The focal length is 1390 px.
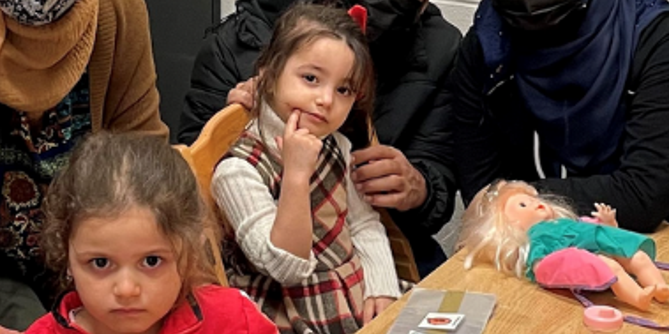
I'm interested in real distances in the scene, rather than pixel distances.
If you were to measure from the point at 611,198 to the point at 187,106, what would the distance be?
0.91 meters

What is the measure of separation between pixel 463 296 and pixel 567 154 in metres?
0.63

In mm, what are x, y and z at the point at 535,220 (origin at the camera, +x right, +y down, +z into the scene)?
(341, 90, 2358)

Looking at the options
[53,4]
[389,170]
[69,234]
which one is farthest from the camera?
[389,170]

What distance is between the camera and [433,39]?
2893 millimetres

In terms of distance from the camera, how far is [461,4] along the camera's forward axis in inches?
143

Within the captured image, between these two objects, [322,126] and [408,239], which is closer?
[322,126]

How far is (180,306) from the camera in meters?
1.70

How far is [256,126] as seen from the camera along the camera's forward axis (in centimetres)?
238

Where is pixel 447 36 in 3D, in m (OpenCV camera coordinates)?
(0.24, -0.27, 2.92)

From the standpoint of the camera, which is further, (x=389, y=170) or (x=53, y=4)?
(x=389, y=170)

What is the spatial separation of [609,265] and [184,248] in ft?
2.73

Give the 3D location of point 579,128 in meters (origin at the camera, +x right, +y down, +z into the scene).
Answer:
(0.47, -0.07, 2.69)

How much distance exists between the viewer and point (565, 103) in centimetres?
269

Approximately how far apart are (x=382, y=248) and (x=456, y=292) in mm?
315

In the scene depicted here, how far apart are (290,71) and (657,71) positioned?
0.75m

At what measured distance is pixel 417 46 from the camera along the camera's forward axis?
287 cm

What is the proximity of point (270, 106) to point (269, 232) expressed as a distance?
0.23m

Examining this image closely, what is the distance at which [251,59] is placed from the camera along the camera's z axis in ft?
9.52

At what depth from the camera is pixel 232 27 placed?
297 cm

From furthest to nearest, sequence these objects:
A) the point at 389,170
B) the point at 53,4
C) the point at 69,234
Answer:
1. the point at 389,170
2. the point at 53,4
3. the point at 69,234

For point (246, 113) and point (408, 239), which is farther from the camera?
point (408, 239)

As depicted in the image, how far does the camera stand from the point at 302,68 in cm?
231
